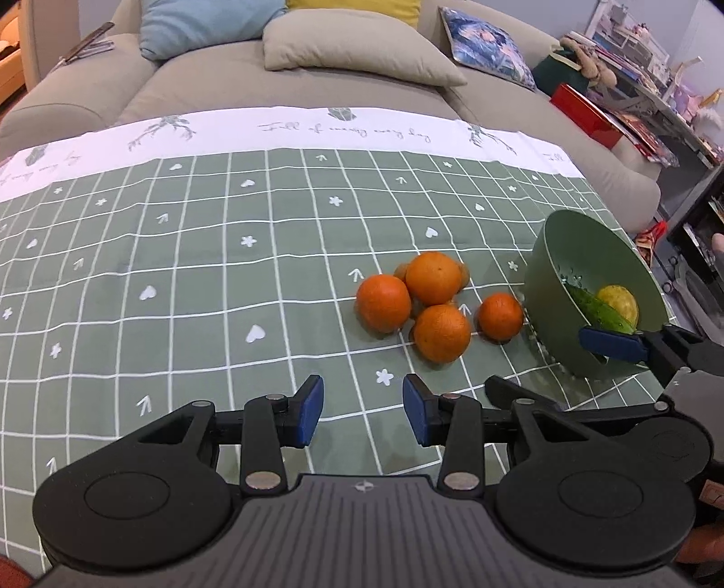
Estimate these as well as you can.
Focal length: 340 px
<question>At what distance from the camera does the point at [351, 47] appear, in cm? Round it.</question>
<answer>56 cm.</answer>
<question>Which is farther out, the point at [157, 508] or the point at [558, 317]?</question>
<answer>The point at [558, 317].</answer>
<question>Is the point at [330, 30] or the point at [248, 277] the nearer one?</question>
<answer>The point at [248, 277].</answer>
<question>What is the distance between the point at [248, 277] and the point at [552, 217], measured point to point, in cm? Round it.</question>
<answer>31 cm.</answer>
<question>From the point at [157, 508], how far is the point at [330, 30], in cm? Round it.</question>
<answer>82 cm.</answer>
